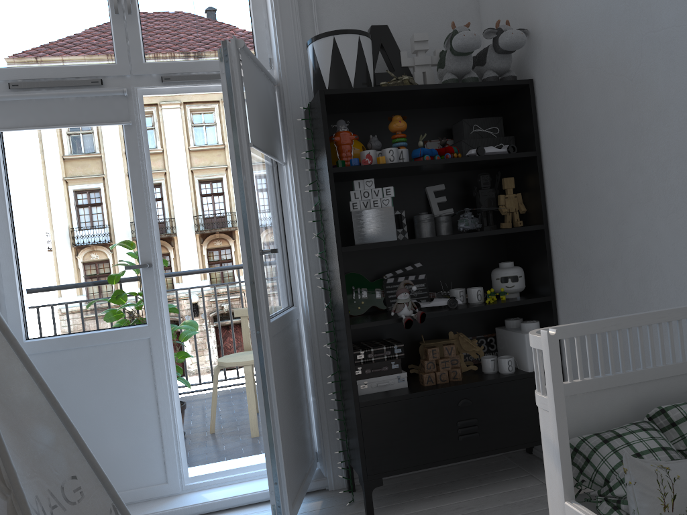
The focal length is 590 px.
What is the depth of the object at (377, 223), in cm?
242.3
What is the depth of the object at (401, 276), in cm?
261.7
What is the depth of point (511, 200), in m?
2.569
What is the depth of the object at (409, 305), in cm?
233.8
